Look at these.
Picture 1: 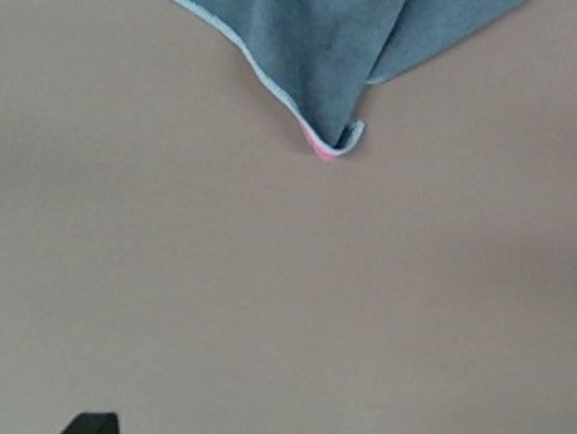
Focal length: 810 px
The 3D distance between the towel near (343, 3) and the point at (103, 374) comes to 35 cm.
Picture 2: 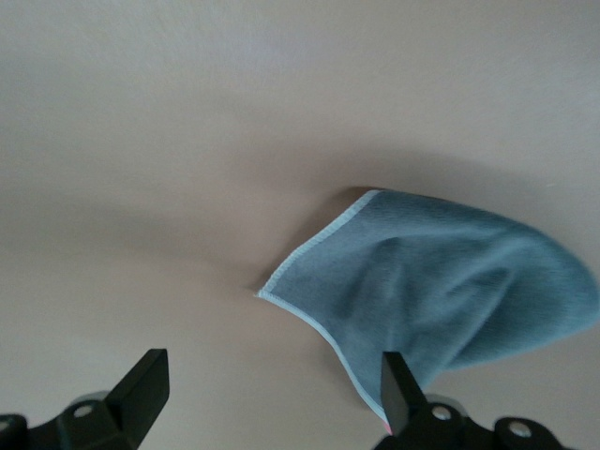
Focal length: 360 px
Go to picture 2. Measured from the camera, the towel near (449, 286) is 27 cm away.
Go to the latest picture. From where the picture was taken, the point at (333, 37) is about 22 cm away.
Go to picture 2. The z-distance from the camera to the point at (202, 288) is 28 cm.
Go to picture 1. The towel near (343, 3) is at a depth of 53 cm.
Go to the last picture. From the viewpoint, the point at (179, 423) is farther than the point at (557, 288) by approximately 6 cm.
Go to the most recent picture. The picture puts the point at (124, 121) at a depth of 24 cm.
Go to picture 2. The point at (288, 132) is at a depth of 24 cm.
